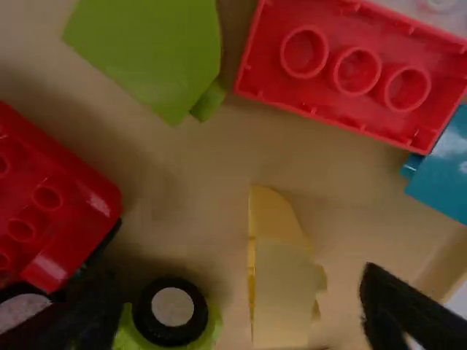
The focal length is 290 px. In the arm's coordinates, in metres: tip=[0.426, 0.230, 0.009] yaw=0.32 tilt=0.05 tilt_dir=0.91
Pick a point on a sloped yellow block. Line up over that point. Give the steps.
Sloped yellow block: at (281, 292)
Spot straight below the gripper: (238, 234)
Offset right in the image ≈ 0.013 m
Offset up in the image ≈ -0.001 m
Image right, in the arm's axes = (cos(yaw), sin(yaw)) = (cos(0.32), sin(0.32)) = (0.949, 0.315)
Image up, in the arm's axes = (-sin(yaw), cos(yaw)) = (-0.315, 0.949)
Move = offset right × image right + offset up × image up = 0.013 × (0.949, 0.315) + (-0.001) × (-0.315, 0.949) = (0.013, 0.003) m
Target = tip + move = (0.426, 0.230) + (0.013, 0.003) = (0.439, 0.233) m
Distance to move = √(0.013² + 0.003²) = 0.013 m
Already lined up (within 0.02 m)? 0.013 < 0.02, so yes
